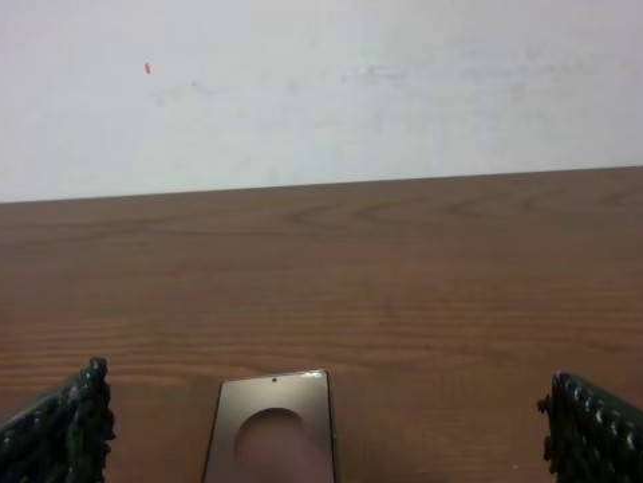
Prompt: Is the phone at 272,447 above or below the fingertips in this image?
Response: below

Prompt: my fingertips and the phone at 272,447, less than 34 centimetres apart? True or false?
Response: true

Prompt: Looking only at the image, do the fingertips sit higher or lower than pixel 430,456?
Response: higher

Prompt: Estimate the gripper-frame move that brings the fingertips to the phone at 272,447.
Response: left by 4.1 centimetres; down by 16.2 centimetres; forward by 11.6 centimetres

